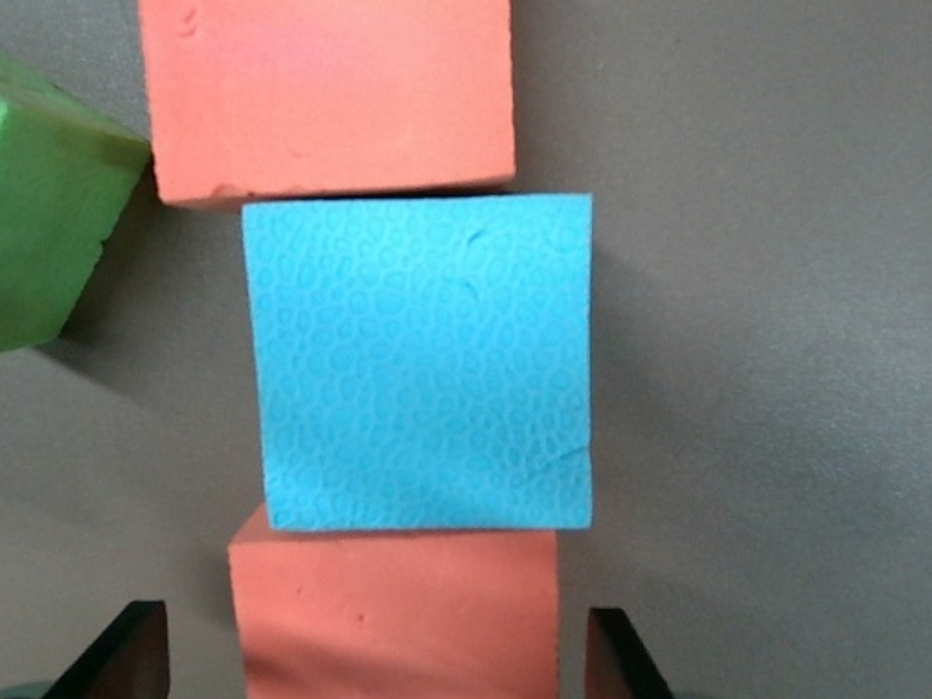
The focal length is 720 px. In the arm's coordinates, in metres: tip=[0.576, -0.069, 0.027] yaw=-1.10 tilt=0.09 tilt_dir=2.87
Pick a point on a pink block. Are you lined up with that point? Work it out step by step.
Pink block: at (399, 650)
Going straight down, the gripper lands at: (378, 643)
Error right in the picture ≈ 0.008 m
Error up in the picture ≈ 0.014 m
Picture right, in the arm's axes = (cos(yaw), sin(yaw)) = (cos(-1.10), sin(-1.10)) = (0.454, -0.891)
Picture up, in the arm's axes = (-sin(yaw), cos(yaw)) = (0.891, 0.454)
Move = error right × picture right + error up × picture up = 0.008 × (0.454, -0.891) + 0.014 × (0.891, 0.454) = (0.016, -0.001) m
Goal = tip + move = (0.576, -0.069) + (0.016, -0.001) = (0.592, -0.070) m
Distance to move = √(0.016² + (-0.001)²) = 0.016 m
Lined up (within 0.02 m)? 0.016 < 0.02, so yes
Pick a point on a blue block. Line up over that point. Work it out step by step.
Blue block: at (423, 324)
Going straight down, the gripper lands at: (378, 643)
Error right in the picture ≈ 0.014 m
Error up in the picture ≈ 0.076 m
Picture right, in the arm's axes = (cos(yaw), sin(yaw)) = (cos(-1.10), sin(-1.10)) = (0.454, -0.891)
Picture up, in the arm's axes = (-sin(yaw), cos(yaw)) = (0.891, 0.454)
Move = error right × picture right + error up × picture up = 0.014 × (0.454, -0.891) + 0.076 × (0.891, 0.454) = (0.074, 0.022) m
Goal = tip + move = (0.576, -0.069) + (0.074, 0.022) = (0.650, -0.047) m
Distance to move = √(0.074² + 0.022²) = 0.077 m
Lined up already (within 0.02 m)? 0.077 ≥ 0.02, so no
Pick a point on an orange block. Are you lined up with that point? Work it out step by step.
Orange block: at (333, 57)
Going straight down, the gripper lands at: (378, 643)
Error right in the picture ≈ -0.001 m
Error up in the picture ≈ 0.121 m
Picture right, in the arm's axes = (cos(yaw), sin(yaw)) = (cos(-1.10), sin(-1.10)) = (0.454, -0.891)
Picture up, in the arm's axes = (-sin(yaw), cos(yaw)) = (0.891, 0.454)
Move = error right × picture right + error up × picture up = -0.001 × (0.454, -0.891) + 0.121 × (0.891, 0.454) = (0.107, 0.056) m
Goal = tip + move = (0.576, -0.069) + (0.107, 0.056) = (0.683, -0.013) m
Distance to move = √(0.107² + 0.056²) = 0.121 m
Lined up (within 0.02 m)? 0.121 ≥ 0.02, so no
